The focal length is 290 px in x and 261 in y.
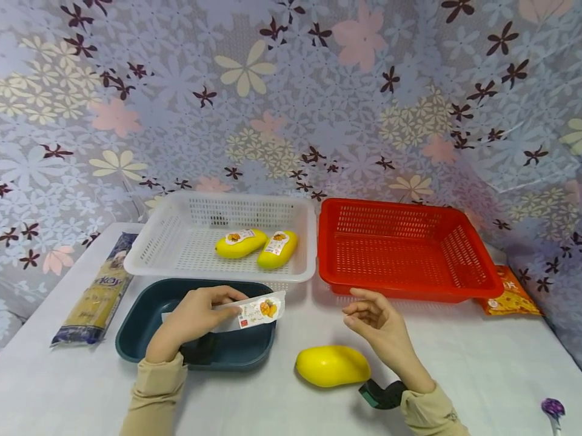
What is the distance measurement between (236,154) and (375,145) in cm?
28.2

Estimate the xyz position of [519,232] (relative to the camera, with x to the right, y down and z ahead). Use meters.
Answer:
(0.499, 0.034, 0.611)

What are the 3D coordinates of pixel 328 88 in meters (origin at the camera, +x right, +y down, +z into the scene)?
(0.063, -0.239, 0.483)

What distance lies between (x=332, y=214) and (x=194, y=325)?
1.350 feet

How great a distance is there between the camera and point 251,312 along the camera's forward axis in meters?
0.47

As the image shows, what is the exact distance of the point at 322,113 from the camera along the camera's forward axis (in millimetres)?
524

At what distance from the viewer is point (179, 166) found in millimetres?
659

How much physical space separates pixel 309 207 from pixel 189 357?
0.41 meters

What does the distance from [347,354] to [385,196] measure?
1.315 ft

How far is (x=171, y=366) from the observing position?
0.36m

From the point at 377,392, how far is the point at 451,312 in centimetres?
29.5

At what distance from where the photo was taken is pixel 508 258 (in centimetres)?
70.0

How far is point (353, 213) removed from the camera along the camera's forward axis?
2.372ft

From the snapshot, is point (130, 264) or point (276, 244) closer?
point (130, 264)

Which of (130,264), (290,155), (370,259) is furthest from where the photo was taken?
(370,259)

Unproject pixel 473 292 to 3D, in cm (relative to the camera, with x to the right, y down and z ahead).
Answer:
(37.9, 17.3, 58.7)

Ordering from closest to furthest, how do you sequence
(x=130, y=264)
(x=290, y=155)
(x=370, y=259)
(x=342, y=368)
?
(x=342, y=368) → (x=130, y=264) → (x=290, y=155) → (x=370, y=259)

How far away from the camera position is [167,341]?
0.38 meters

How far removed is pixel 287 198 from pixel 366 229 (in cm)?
21.8

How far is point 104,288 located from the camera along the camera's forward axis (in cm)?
57.7

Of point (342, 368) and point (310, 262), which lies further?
point (310, 262)

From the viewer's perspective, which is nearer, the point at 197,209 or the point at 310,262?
the point at 310,262

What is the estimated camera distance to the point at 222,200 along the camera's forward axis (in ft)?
2.40
